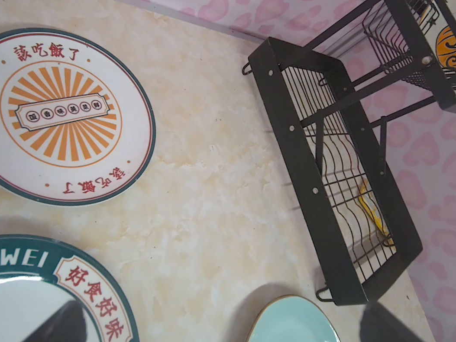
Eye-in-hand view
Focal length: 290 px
The lettered plate at column 53, row 120 would vanish from the frame earliest under a pan in which direction, right or left? Return JSON.
Answer:
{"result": "right"}
For a person standing where the camera is and facing the same way, which hand, left or right, is nearer to the lettered plate at column 53, row 120? Return JSON.
Answer:
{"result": "left"}
